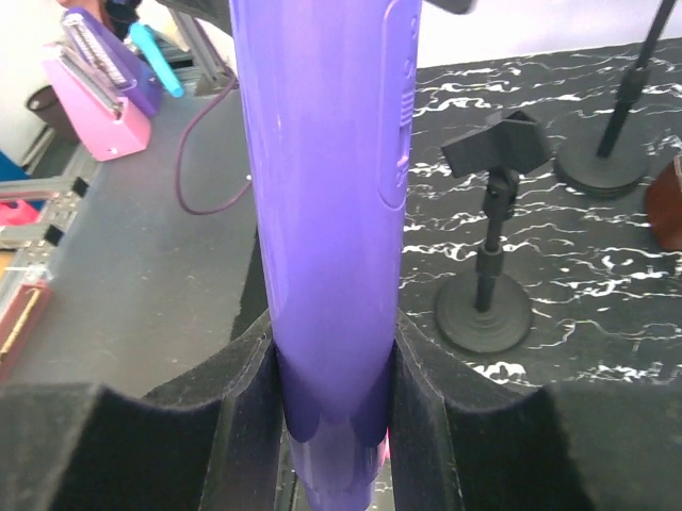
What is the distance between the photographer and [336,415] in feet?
0.363

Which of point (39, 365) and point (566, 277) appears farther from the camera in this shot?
point (39, 365)

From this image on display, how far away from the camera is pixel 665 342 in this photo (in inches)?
16.87

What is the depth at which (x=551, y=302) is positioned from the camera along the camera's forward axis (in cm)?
47.6

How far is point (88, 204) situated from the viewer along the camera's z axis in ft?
2.495

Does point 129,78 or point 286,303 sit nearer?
point 286,303

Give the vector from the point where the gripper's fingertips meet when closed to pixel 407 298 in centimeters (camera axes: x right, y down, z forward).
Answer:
(8.4, 2.9, 37.1)

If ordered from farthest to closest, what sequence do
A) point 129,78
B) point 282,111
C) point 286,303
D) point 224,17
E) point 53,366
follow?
point 129,78 > point 53,366 > point 224,17 > point 286,303 > point 282,111

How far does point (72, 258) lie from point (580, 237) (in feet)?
2.527

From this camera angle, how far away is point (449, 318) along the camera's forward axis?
48.4 cm

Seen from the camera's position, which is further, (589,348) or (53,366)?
(53,366)

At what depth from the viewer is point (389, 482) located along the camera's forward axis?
42.0 centimetres

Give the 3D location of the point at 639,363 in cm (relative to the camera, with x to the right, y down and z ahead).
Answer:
(30.6, 10.7, 42.4)

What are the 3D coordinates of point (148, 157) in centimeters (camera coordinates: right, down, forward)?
(-36.8, -19.6, 79.2)

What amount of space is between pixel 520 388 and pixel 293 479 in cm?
26.2

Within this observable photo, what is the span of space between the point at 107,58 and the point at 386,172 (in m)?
0.899

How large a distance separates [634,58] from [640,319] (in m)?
0.440

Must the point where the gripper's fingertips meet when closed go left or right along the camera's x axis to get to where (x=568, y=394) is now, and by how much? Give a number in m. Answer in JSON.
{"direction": "right", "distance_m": 0.023}

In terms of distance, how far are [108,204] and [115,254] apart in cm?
12.6

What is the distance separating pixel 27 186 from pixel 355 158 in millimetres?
950

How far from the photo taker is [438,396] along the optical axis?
0.073m

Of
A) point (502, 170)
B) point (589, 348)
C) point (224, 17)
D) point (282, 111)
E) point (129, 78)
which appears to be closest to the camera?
point (282, 111)

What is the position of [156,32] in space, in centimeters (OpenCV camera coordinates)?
(-41.0, -50.2, 91.3)

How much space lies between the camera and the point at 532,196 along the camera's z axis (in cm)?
55.3

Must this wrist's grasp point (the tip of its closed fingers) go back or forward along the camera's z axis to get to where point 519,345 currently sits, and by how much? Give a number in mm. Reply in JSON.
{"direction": "forward", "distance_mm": 312}

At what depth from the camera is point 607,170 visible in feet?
1.731

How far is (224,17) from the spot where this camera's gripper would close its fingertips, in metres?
0.117
